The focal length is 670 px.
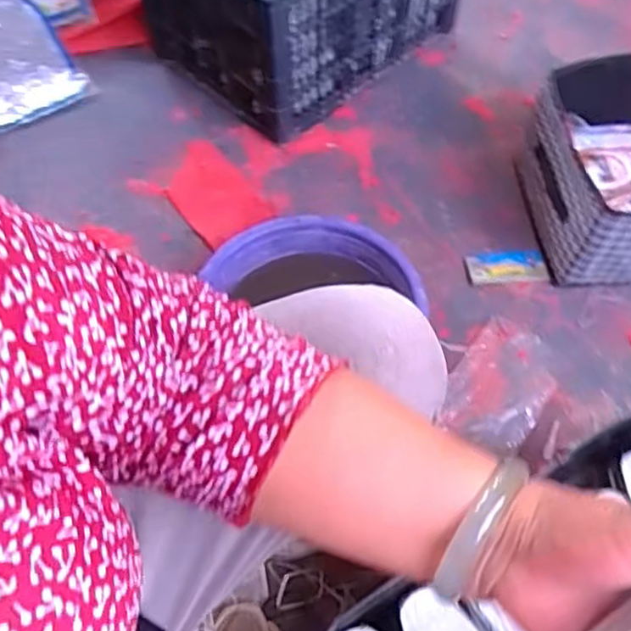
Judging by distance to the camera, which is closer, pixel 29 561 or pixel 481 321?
pixel 29 561

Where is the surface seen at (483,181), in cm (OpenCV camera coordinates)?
(28.4, -22.6, 111.1)

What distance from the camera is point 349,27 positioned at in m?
1.12

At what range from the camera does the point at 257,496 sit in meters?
0.33

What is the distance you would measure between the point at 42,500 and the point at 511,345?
0.77 m

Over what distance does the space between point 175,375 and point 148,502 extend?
0.417ft

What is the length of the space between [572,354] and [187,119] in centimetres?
76.8

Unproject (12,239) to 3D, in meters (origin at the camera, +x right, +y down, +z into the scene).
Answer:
(-0.110, -0.028, 0.261)

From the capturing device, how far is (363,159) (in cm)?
113.1

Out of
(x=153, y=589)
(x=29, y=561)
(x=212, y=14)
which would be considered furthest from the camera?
(x=212, y=14)

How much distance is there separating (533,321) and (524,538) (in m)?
0.70

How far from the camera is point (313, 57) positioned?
110.3 centimetres

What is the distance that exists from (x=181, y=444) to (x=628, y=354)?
0.79m

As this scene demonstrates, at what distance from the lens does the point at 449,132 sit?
116.8 cm

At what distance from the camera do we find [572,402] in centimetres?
89.6

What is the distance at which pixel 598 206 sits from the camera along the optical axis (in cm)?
86.5

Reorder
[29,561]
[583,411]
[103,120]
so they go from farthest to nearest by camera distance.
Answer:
[103,120]
[583,411]
[29,561]

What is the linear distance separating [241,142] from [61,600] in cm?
102.5

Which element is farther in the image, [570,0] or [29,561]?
[570,0]

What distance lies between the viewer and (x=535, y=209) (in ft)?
3.43

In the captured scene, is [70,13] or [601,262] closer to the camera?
[601,262]

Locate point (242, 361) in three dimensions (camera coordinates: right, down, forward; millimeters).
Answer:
(-34, 22, 335)

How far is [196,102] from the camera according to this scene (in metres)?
1.24
